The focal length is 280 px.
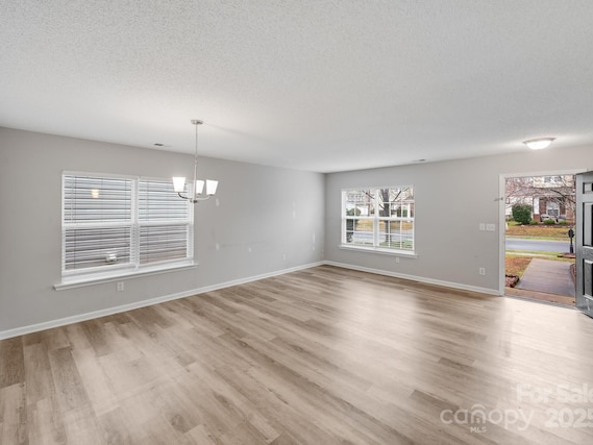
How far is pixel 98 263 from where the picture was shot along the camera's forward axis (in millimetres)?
4026

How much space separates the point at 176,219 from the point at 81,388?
114 inches

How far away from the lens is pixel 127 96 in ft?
7.87

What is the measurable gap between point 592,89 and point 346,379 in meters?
3.10

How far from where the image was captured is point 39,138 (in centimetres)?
342

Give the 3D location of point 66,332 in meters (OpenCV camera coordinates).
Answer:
(-2.78, 1.33, 3.35)

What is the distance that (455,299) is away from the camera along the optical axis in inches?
184

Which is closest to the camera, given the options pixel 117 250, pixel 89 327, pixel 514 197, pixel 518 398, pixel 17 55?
pixel 17 55

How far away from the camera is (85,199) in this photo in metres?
3.85

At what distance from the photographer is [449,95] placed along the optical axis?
2.43 metres

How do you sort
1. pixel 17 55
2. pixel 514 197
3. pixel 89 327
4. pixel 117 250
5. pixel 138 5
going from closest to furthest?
pixel 138 5
pixel 17 55
pixel 89 327
pixel 117 250
pixel 514 197

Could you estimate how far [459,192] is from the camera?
5355 mm

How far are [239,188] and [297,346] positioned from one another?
3.41 metres

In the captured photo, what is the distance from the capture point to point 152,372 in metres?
2.56

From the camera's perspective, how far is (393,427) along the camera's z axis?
6.33 ft

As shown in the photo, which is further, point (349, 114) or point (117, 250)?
point (117, 250)

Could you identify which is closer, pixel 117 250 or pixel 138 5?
pixel 138 5

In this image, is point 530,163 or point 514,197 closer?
point 530,163

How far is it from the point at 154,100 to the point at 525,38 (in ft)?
8.87

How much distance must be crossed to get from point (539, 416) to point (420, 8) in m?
2.75

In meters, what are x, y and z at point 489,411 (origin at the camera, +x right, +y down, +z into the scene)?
(1.41, 1.38, 2.09)

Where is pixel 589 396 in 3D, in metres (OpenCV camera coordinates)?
(2.29, 1.36, 2.26)

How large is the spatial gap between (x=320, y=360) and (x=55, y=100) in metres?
3.43
